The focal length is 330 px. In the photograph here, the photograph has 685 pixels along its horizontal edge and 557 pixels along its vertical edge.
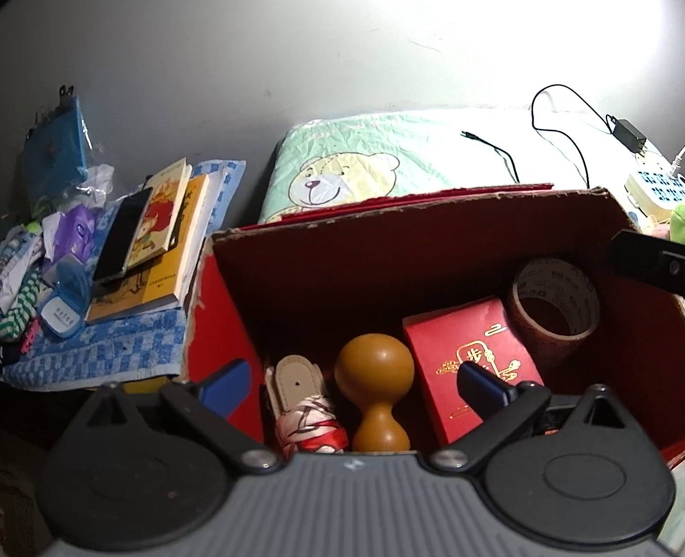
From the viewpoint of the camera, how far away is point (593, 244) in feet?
0.680

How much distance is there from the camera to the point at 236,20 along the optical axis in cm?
39.7

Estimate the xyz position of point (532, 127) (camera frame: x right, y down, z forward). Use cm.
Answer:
(33.5, -27.1, 46.8)

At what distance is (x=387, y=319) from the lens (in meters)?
0.279

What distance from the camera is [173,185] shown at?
44.7cm

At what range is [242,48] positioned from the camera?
43.9cm

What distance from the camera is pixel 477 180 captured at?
397mm

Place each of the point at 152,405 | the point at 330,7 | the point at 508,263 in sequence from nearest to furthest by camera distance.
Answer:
the point at 152,405 → the point at 508,263 → the point at 330,7

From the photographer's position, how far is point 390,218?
0.647 feet

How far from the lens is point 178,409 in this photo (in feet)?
0.253

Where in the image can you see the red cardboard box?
(434, 259)

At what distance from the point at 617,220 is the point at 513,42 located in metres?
0.459

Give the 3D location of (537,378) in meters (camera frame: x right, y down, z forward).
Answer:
(0.135, 0.069, 0.191)

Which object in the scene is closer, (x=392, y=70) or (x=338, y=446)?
(x=338, y=446)

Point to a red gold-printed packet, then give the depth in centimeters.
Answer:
(452, 339), 22.2 centimeters

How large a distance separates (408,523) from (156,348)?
1.200ft

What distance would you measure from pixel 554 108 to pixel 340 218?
23.98 inches

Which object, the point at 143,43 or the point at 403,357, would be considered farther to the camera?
the point at 143,43

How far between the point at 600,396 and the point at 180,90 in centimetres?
68.4
